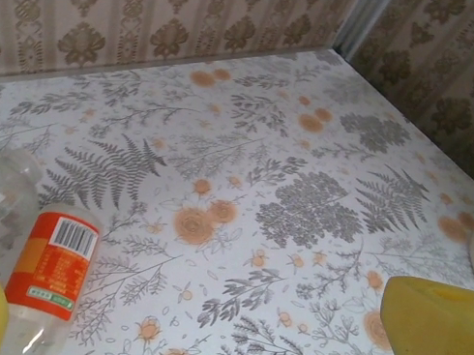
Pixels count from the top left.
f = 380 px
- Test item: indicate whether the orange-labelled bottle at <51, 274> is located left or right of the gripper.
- Left for the orange-labelled bottle at <51, 274>.
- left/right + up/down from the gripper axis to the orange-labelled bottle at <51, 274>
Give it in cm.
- Go 10.2 centimetres left and 12.8 centimetres down.
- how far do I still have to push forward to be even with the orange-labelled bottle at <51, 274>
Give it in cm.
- Roughly 14.4 centimetres.
